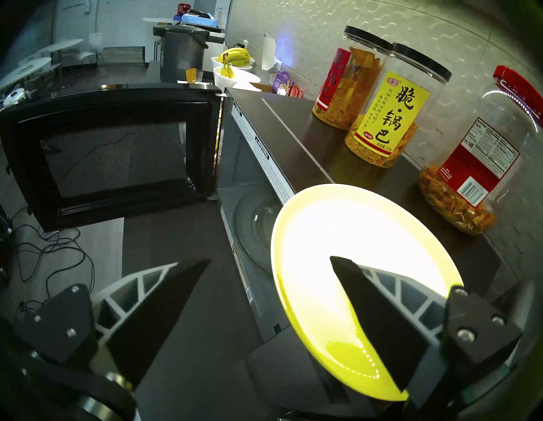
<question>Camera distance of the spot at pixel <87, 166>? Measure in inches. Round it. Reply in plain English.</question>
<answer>The distance from the camera to the spot at pixel <87, 166> is 14in.</answer>
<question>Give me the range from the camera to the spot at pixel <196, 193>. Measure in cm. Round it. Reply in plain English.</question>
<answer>In this image, the depth of the spot at pixel <196, 193> is roughly 54cm.</answer>
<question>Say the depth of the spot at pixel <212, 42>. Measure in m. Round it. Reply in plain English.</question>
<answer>Measured from the camera, the spot at pixel <212, 42> is 1.20m away.</answer>
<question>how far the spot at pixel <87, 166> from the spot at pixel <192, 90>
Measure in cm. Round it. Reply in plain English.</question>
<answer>The segment joining the spot at pixel <87, 166> and the spot at pixel <192, 90> has a length of 25cm.</answer>
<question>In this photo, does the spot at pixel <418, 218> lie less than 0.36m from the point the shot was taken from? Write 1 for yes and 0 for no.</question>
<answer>1</answer>
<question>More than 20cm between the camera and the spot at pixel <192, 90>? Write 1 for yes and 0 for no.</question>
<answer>1</answer>
